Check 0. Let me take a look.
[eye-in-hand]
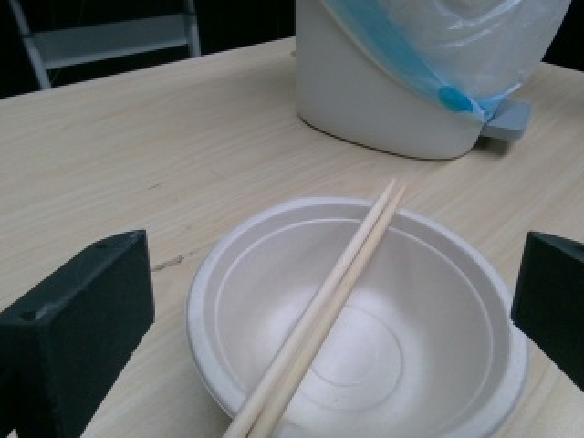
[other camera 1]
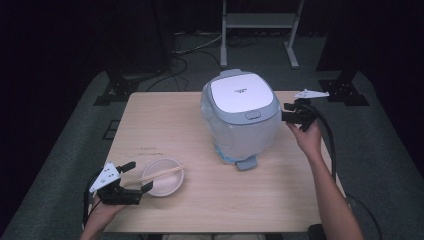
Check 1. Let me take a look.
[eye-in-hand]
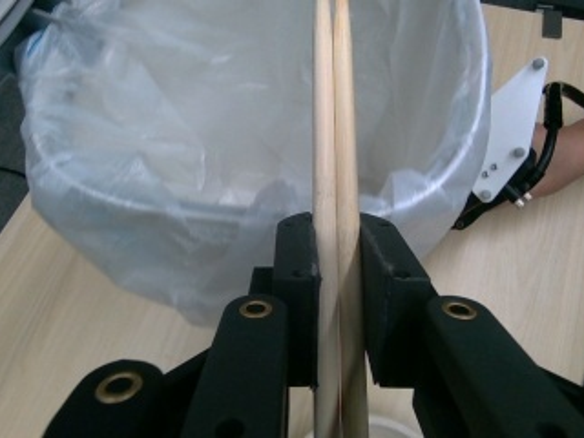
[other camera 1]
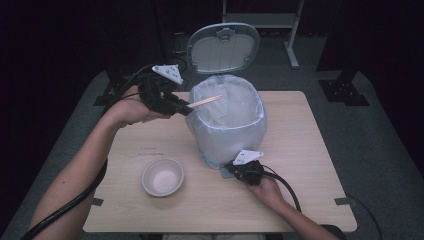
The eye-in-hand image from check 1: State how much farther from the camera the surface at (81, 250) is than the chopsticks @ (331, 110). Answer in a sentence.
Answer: The depth of the surface at (81, 250) exceeds that of the chopsticks @ (331, 110) by 3 in.
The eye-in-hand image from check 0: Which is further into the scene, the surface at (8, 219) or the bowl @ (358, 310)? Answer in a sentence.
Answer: From the camera's viewpoint, the farther of the surface at (8, 219) and the bowl @ (358, 310) is the surface at (8, 219).
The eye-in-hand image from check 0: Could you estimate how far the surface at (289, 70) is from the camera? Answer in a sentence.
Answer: The depth of the surface at (289, 70) is 20 in.
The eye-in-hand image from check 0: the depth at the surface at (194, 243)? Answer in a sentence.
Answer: The image puts the surface at (194, 243) at a depth of 10 in.
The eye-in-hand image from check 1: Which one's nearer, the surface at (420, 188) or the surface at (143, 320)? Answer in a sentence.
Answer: Of the surface at (420, 188) and the surface at (143, 320), the shallower in depth is the surface at (420, 188).
